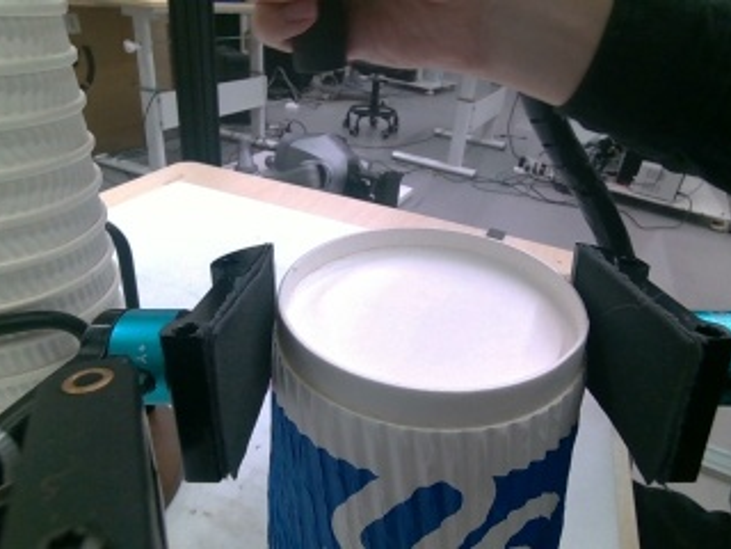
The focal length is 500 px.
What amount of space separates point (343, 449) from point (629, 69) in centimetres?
20.6

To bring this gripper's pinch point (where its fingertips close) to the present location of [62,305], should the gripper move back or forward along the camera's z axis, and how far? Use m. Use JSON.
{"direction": "forward", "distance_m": 0.065}

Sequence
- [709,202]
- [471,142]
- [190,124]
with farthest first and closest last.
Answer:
1. [471,142]
2. [709,202]
3. [190,124]

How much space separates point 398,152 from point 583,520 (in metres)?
2.898

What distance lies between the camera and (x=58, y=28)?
6.20 inches

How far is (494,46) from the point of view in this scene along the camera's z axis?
0.682ft

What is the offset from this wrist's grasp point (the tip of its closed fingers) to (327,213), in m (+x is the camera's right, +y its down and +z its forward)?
(-0.057, -0.079, 0.477)

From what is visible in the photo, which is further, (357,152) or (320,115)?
(320,115)

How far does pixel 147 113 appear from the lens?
6.906 feet

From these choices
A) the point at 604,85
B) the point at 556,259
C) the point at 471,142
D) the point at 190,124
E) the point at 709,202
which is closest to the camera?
the point at 604,85

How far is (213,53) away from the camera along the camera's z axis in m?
1.299

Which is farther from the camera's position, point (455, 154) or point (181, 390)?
point (455, 154)

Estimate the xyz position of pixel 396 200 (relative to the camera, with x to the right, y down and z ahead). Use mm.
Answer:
(130, -311, 2079)

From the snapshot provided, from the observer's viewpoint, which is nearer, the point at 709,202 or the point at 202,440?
the point at 202,440

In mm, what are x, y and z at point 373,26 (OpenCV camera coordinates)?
(4, -106, 211)

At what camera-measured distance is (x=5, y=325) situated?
163mm

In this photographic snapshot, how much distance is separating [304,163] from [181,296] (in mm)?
1687

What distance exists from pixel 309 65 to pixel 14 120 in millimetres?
115

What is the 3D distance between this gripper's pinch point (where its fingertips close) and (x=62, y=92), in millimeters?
138

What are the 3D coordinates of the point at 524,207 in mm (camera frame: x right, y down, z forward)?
(801, -340, 2477)

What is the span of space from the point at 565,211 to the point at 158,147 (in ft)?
6.425

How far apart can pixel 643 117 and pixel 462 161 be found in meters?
2.793

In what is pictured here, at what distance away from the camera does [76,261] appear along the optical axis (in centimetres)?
18.0

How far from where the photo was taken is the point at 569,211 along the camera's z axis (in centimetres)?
250.1

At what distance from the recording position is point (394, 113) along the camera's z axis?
341.3 centimetres

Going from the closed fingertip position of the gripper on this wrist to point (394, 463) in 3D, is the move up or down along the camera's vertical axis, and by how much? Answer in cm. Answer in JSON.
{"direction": "down", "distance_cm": 2.2}

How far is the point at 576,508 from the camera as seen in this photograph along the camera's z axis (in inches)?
10.75
